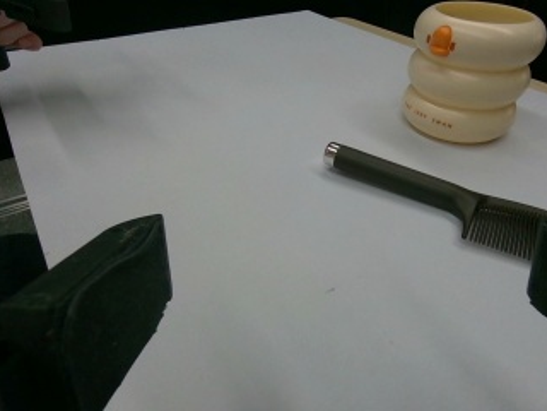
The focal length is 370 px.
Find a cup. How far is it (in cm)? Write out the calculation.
Pixel: (479, 38)
Opposite edges: (409, 62), (529, 81)
Size in pixels = √((529 - 409)² + (81 - 62)²) = 121 px
Real size ≈ 9.7 cm
Depth = focal length · real size / size in pixels = 370 · 9.7 / 121 = 29.7 cm
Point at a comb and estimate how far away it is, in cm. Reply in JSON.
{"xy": [499, 221], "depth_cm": 23.6}
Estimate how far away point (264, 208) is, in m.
0.258
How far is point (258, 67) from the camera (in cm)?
46.6
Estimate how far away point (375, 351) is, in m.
0.179
